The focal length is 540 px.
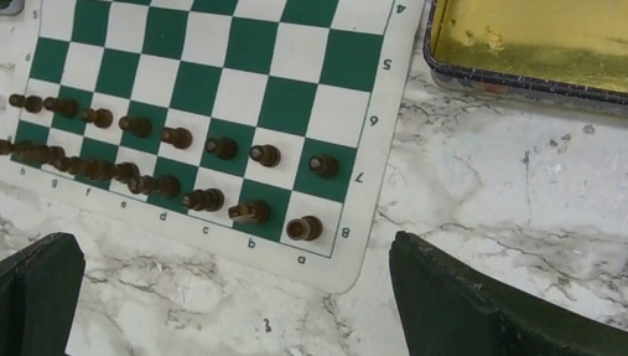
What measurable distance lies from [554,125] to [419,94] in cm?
7.9

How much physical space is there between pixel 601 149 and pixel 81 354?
1.287 feet

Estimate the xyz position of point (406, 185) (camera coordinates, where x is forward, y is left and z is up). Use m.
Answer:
(0.348, -0.057, -0.005)

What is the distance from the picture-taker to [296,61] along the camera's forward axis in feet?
1.22

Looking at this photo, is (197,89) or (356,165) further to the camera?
(197,89)

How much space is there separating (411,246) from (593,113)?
0.767 ft

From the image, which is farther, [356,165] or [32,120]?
[32,120]

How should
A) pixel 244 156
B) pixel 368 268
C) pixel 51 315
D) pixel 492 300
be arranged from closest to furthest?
pixel 492 300 < pixel 51 315 < pixel 368 268 < pixel 244 156

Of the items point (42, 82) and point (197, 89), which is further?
point (42, 82)

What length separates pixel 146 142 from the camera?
403 millimetres

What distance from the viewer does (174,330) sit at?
15.34 inches

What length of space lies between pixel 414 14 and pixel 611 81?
4.62 inches

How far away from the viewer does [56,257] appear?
4.88 inches

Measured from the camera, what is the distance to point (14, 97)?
0.41m

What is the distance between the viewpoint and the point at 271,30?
0.38 meters

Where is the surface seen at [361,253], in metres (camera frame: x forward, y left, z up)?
(0.352, -0.029, -0.049)

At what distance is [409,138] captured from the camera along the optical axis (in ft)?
1.14

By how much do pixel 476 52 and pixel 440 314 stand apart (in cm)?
25.5

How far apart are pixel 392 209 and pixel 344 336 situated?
0.09 metres

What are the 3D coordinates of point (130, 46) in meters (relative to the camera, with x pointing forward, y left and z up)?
(0.412, 0.146, 0.104)

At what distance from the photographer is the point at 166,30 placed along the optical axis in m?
0.40

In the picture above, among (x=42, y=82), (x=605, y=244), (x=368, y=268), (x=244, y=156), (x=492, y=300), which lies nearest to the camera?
(x=492, y=300)

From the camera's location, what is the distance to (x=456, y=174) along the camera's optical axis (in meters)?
0.34
